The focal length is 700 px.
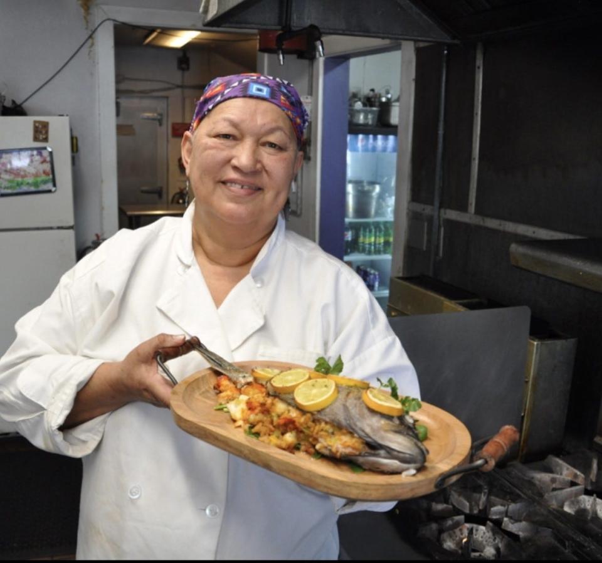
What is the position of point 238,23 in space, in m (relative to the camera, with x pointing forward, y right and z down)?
(2.56, -0.23, -0.95)

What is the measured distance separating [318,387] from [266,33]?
3.16 meters

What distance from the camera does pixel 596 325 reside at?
8.50 feet

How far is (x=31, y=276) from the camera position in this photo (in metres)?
4.54

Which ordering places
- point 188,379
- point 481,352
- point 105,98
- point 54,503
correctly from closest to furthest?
point 188,379
point 481,352
point 54,503
point 105,98

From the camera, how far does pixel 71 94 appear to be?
15.9ft

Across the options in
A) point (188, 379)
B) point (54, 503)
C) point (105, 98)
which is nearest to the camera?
point (188, 379)

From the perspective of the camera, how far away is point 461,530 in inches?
82.2

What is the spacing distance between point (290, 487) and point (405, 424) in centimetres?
33

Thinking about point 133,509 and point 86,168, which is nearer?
point 133,509

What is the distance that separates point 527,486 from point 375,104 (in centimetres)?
363

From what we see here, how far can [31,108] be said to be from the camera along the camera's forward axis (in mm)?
4770

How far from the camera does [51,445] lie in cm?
149

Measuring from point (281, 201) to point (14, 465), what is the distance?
338 centimetres

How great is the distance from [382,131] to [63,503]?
3433 millimetres

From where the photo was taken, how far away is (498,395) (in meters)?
2.58

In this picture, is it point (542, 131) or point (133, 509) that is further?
point (542, 131)

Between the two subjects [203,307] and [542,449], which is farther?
[542,449]

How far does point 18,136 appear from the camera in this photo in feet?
14.1

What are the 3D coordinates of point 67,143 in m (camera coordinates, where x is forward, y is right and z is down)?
(4.44, -1.49, -0.88)

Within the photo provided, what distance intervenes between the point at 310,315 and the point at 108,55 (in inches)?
155

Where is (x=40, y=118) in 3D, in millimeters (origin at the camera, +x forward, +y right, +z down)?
(4340, -1625, -1015)

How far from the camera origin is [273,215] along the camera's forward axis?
151 cm
